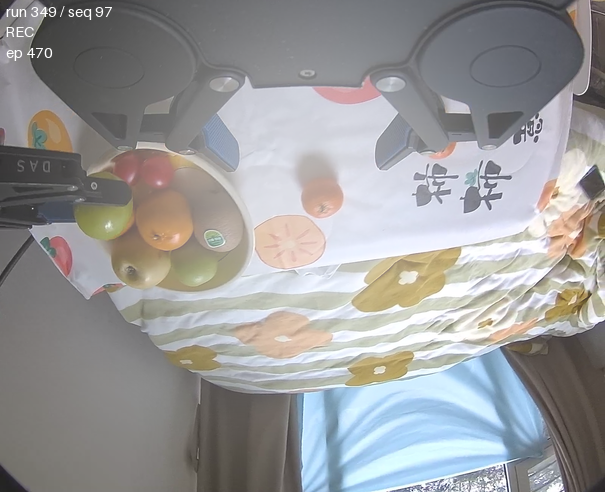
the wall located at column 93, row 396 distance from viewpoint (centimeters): 60
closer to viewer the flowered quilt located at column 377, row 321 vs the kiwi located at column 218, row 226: kiwi
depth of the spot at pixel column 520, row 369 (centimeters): 107
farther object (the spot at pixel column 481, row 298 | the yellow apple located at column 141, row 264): spot at pixel column 481, row 298
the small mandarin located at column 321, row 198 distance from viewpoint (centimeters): 25
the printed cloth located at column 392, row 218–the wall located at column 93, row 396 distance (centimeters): 102
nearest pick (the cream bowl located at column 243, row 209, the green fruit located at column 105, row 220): green fruit
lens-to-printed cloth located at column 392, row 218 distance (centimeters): 30
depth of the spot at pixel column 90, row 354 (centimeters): 66
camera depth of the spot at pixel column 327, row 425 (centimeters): 122
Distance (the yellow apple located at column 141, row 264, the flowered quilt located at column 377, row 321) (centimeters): 66
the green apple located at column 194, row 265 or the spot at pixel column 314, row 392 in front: green apple located at column 194, row 265
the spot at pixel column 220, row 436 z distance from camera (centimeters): 108
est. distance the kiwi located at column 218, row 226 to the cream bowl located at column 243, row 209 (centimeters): 3
